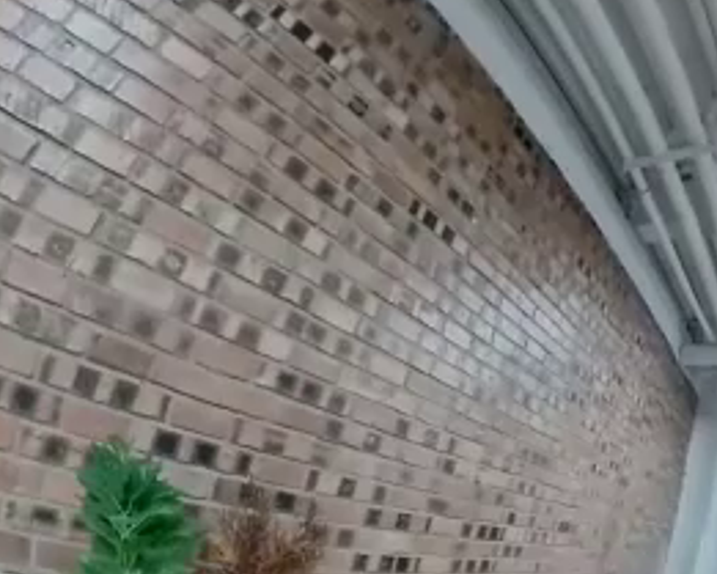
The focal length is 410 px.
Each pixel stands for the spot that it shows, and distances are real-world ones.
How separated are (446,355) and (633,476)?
161.1 cm

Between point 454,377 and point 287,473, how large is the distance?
531 millimetres

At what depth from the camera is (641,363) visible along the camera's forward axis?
1904 mm

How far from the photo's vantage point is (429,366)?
111.1 cm

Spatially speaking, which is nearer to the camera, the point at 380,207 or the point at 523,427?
the point at 380,207

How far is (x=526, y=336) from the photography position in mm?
1347

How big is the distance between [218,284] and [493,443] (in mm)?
894

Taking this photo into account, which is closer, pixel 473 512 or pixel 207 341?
pixel 207 341

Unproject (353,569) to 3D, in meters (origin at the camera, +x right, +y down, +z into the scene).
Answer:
(-0.063, 0.664, 0.888)

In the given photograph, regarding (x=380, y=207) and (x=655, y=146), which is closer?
(x=380, y=207)

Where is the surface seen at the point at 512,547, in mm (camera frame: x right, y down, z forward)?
(482, 899, 1182)

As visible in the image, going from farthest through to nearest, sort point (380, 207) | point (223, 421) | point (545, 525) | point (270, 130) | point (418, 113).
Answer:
1. point (545, 525)
2. point (418, 113)
3. point (380, 207)
4. point (270, 130)
5. point (223, 421)

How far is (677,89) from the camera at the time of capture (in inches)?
45.25

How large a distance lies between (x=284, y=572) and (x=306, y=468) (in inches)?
11.28

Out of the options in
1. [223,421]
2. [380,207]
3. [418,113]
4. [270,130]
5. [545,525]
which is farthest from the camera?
[545,525]

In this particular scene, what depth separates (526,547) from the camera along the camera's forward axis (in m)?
1.219

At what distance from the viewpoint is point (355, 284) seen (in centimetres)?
102.7

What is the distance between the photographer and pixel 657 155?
1363 mm

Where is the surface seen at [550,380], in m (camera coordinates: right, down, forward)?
(0.693, 0.322, 1.401)

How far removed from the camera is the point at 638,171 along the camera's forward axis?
1.490 m

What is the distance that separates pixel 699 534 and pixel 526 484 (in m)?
2.314

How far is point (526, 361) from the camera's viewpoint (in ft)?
4.374

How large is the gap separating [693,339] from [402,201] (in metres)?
2.591
